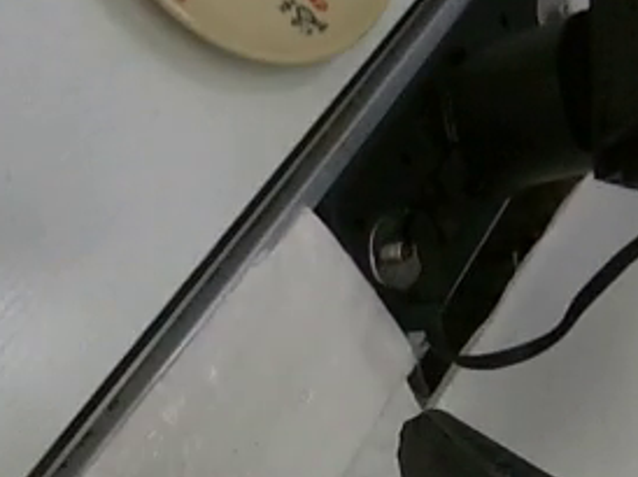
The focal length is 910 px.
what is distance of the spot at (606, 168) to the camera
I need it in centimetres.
34.8 centimetres
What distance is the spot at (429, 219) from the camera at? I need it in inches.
15.7 inches
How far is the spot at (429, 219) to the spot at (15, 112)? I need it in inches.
7.5 inches
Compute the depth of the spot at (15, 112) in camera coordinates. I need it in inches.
10.8 inches
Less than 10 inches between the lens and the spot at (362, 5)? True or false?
False
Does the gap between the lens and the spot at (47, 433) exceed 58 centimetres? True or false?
False
